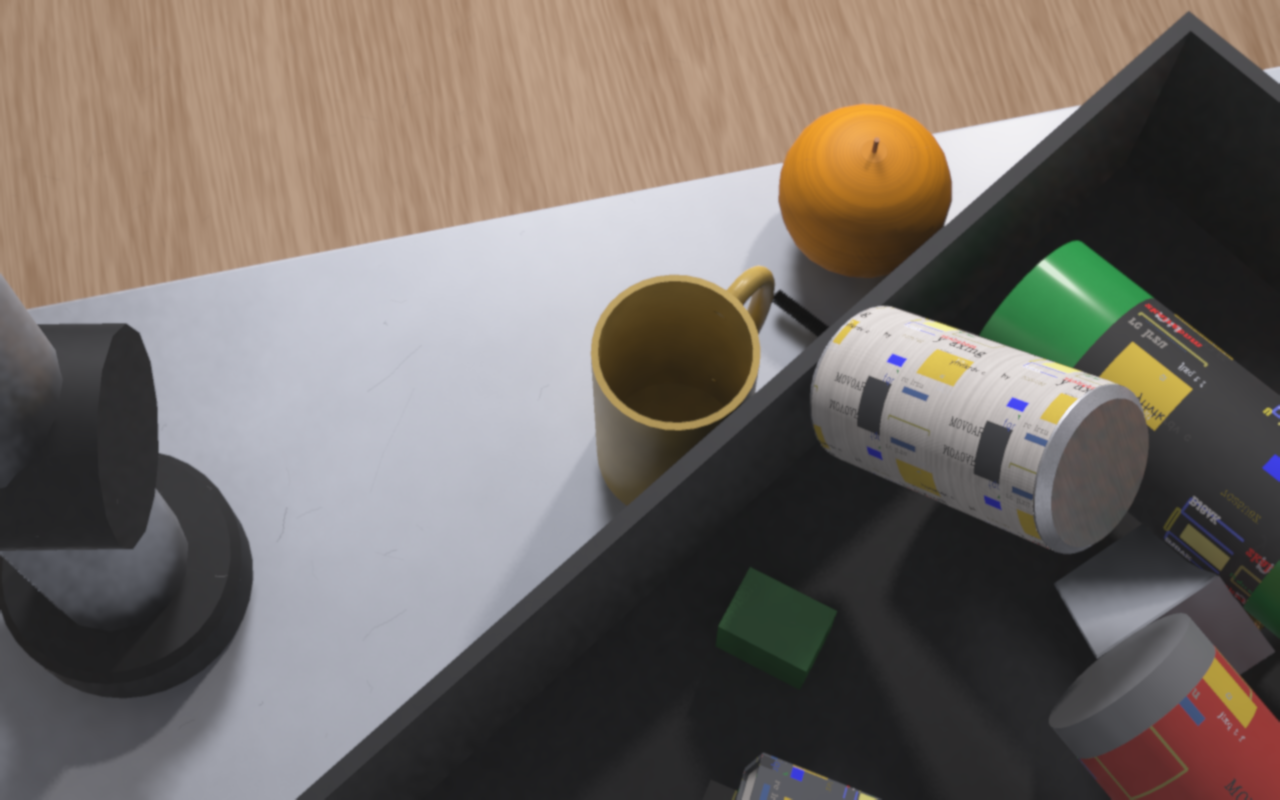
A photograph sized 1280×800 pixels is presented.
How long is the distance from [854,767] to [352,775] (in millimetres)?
233

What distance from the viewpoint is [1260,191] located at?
0.842m

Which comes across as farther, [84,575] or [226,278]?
[226,278]

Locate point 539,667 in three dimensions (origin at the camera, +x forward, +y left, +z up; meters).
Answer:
(0.775, 0.043, -0.114)

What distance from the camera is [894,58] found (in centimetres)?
173.5

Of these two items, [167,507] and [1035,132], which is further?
[1035,132]

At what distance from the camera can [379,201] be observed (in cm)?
167.7

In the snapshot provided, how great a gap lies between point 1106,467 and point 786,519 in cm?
19.9

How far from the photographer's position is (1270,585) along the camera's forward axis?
71.4cm

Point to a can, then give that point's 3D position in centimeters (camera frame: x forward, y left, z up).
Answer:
[981, 427], at (67.3, -12.6, -1.0)

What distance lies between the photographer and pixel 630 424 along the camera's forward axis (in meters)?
0.747

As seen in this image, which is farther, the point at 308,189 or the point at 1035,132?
the point at 308,189

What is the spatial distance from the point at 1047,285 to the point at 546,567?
0.846 ft

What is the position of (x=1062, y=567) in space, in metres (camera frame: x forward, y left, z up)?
(0.832, -0.193, -0.076)

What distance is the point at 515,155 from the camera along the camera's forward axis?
1.695 metres

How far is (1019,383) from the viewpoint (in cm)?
67.4

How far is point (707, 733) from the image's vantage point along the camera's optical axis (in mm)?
803

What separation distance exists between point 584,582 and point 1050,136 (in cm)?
27.8

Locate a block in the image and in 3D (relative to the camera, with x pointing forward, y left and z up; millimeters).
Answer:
[775,628], at (786, -58, -99)
